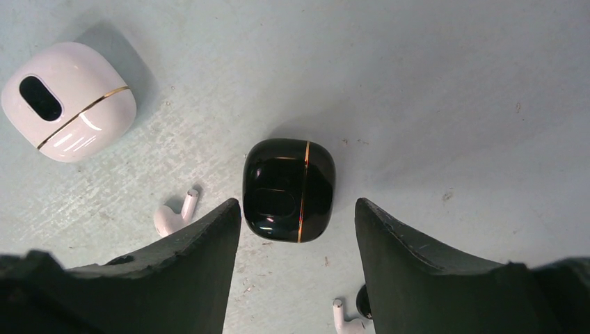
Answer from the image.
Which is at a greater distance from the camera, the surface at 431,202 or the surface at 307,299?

The surface at 307,299.

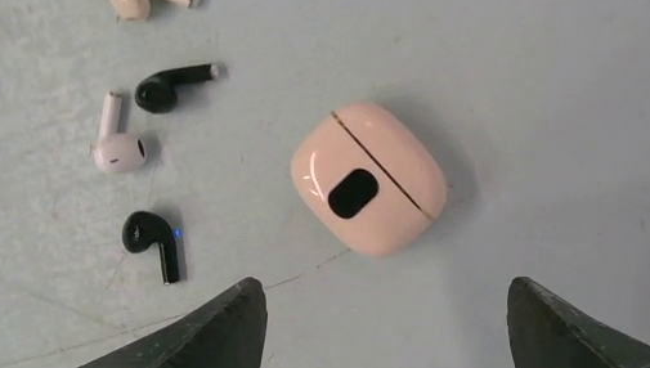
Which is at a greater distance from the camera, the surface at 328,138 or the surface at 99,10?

The surface at 99,10.

